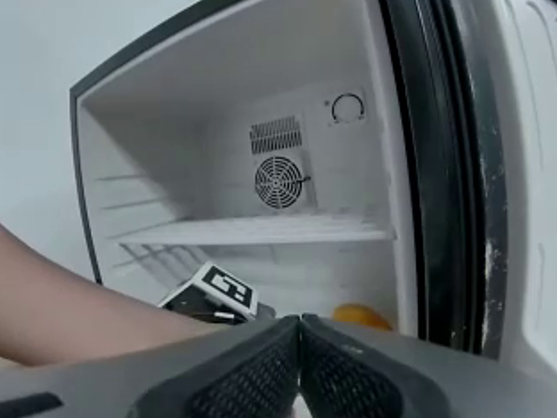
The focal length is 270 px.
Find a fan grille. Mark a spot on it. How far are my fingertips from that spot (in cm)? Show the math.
Where the fingertips would meet: at (288, 307), depth ~ 10.7 cm
Fan grille: at (279, 179), depth ~ 40.0 cm
Ahead = object depth - fingertip depth = 40.0 - 10.7 = 29.3 cm
Right of the fingertips ~ -3.2 cm
Down from the fingertips ~ -5.4 cm
Distance = sqrt(ahead**2 + right**2 + down**2) = sqrt(29.3**2 + (-3.2)**2 + (-5.4)**2) = 30.0 cm
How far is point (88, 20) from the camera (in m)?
0.537
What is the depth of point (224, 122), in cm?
43.1
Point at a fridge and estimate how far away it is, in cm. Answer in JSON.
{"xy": [386, 122], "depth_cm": 15.8}
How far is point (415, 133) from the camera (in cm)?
12.7
